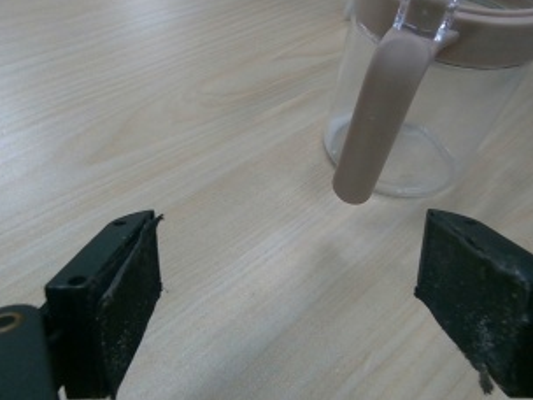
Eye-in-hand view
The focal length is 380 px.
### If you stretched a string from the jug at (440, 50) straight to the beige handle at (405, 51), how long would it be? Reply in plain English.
Estimated: 0.9 inches.

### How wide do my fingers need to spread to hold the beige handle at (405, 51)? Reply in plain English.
0.7 inches or so.

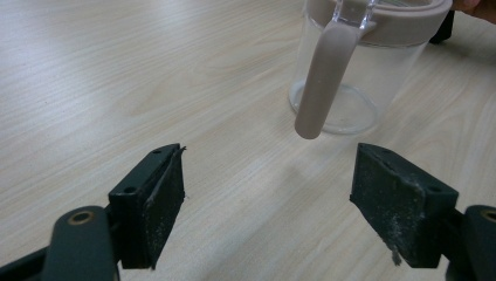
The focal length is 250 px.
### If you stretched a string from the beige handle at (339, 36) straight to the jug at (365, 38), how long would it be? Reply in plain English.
Estimated: 0.9 inches.

